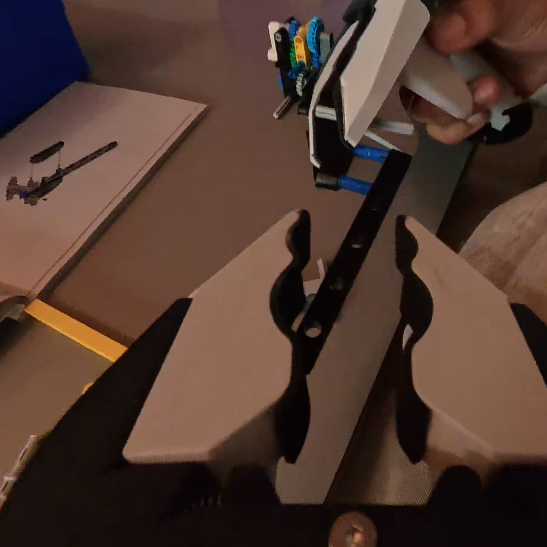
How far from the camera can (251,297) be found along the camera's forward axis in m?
0.10

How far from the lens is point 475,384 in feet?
0.23

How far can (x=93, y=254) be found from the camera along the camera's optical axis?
27.1 centimetres

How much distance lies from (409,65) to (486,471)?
0.15 meters

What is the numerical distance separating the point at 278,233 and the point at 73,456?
7.0 cm

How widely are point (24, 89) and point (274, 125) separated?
19.1cm

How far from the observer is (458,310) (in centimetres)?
8.5

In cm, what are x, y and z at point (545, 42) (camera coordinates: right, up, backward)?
(14.4, 12.4, -18.9)

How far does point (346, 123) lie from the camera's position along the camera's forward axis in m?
0.14

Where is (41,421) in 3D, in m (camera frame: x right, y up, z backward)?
(-0.101, -0.066, -0.217)

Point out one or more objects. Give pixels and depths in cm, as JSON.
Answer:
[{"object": "open instruction booklet", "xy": [45, 187], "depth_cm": 30.9}, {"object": "long black beam", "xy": [358, 245], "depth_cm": 13.9}, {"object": "many-coloured sub-assembly", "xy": [300, 49], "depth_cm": 28.4}]

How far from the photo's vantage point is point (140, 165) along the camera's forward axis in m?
0.31

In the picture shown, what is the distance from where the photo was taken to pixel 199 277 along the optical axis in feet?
0.81

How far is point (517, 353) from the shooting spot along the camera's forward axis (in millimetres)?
73
